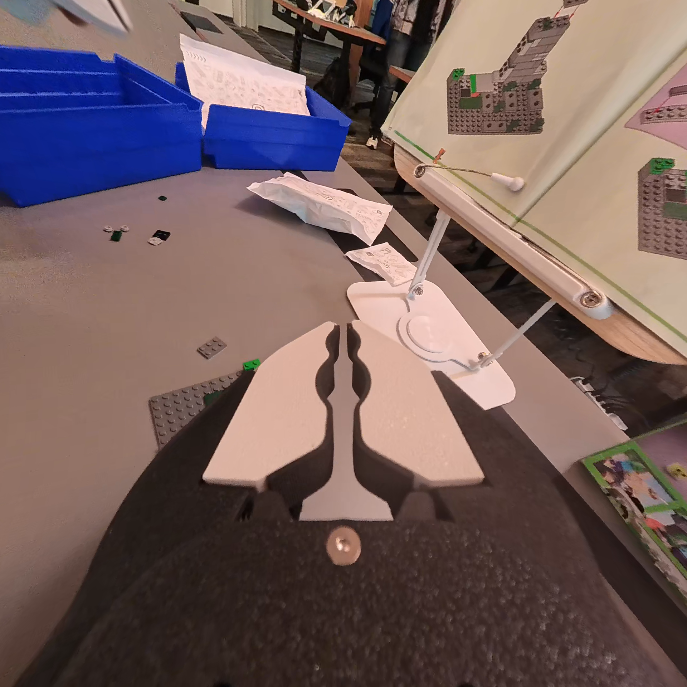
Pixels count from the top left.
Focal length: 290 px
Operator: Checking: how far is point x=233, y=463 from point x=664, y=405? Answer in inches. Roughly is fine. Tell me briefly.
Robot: About 91 in, straight-line.
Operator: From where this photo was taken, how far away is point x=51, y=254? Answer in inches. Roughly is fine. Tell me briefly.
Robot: 13 in from the camera.
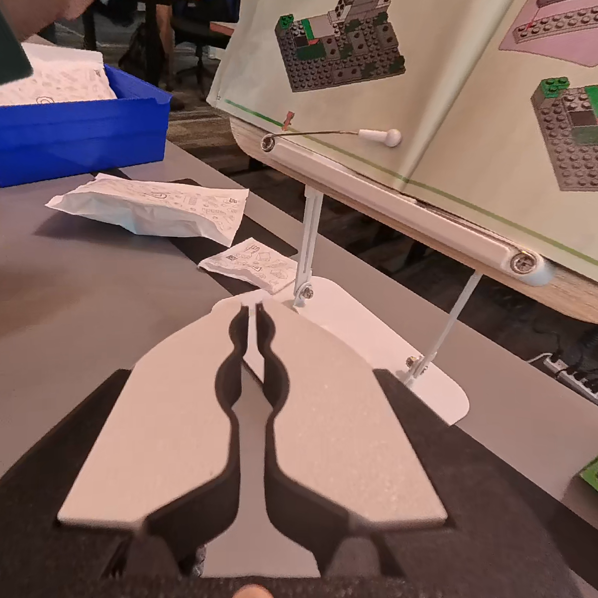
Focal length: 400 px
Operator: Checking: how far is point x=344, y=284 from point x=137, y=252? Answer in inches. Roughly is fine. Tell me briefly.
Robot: About 10 in, straight-line.
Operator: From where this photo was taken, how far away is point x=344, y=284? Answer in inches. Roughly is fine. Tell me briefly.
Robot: 20 in from the camera.
